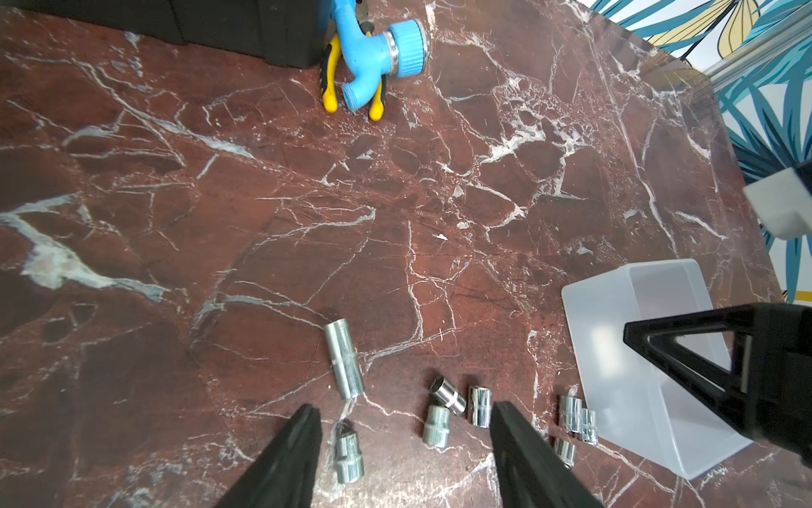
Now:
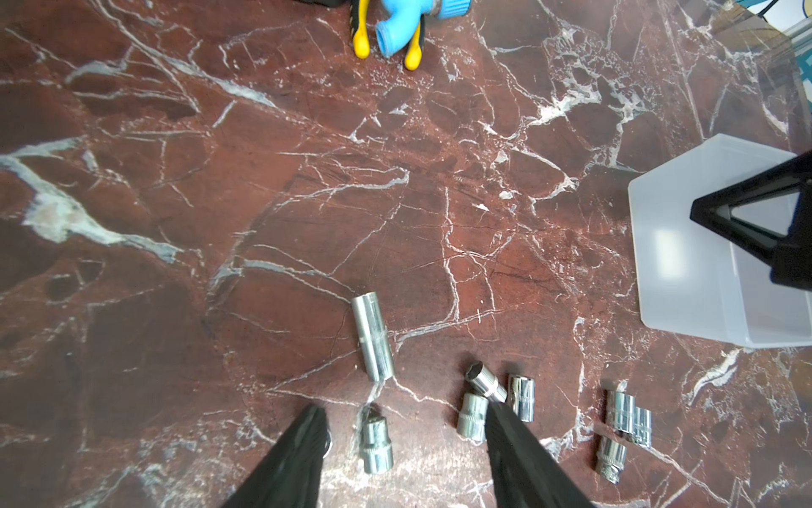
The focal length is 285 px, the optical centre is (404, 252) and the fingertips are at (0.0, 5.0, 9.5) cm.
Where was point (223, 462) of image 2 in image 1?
[207, 483]
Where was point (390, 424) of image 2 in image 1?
[362, 437]
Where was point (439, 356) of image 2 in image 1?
[405, 373]
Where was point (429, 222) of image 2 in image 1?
[394, 253]
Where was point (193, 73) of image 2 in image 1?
[179, 131]
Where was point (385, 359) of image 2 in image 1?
[356, 378]
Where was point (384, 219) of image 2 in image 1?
[353, 252]
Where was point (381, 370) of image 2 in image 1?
[352, 388]
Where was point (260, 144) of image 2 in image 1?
[240, 192]
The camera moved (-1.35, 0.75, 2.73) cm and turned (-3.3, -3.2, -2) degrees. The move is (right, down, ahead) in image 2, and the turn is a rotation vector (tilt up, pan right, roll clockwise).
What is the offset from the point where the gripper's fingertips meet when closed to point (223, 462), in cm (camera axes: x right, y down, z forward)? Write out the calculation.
In image 1: (207, 483)
Lens distortion: small, but non-square pixels can throw off triangulation
Depth ≈ 14.6 cm
Right of the camera ≈ -9.3 cm
Down from the camera ≈ 10.1 cm
From the fingertips = (right, down, depth) - fingertips = (-9.3, 10.1, 14.6) - (0.0, 5.0, 9.5) = (-9.3, 5.1, 5.1) cm
Is that point where the fingertips would close? no
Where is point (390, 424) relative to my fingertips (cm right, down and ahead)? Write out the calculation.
In image 1: (362, 437)
Lens distortion: small
Corrected for the turn = (362, 437) rotated by (3.3, 3.2, 2) degrees = (373, 412)
Disparity in x = 373 - 390 = -17 px
Pixels from centre = 373 - 404 = -31 px
Depth = (focal length · move right - pixels from centre · move ahead) / disparity = (285 · (-1.35) - (-31) · 2.73) / (-17) = (-384.75 - (-84.63)) / (-17) = -300.12 / (-17) = 17.7 cm
Right of the camera ≈ -0.9 cm
Down from the camera ≈ 10.0 cm
From the fingertips = (right, down, depth) - fingertips = (-0.9, 10.0, 17.7) - (0.0, 5.0, 9.5) = (-0.9, 5.0, 8.2) cm
Is that point where the fingertips would close? no
